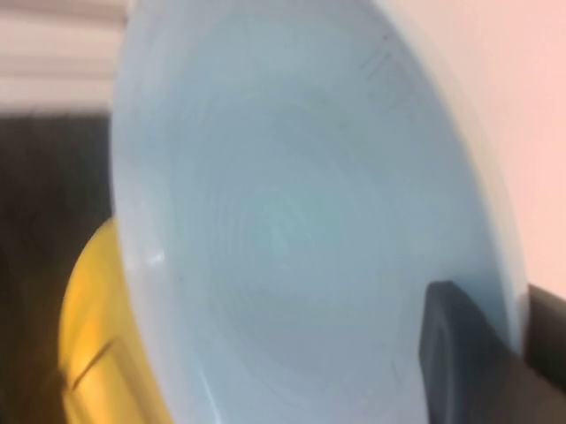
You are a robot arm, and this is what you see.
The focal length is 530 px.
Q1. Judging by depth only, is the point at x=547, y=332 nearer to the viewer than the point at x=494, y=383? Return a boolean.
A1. false

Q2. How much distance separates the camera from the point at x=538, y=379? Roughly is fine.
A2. Close to 8 centimetres.

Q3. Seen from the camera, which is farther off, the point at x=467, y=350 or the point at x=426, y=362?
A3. The more distant is the point at x=426, y=362.

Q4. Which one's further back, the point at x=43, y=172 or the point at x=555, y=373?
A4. The point at x=43, y=172, by depth.

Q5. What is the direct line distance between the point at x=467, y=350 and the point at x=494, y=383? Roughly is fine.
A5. The distance is about 1 centimetre.

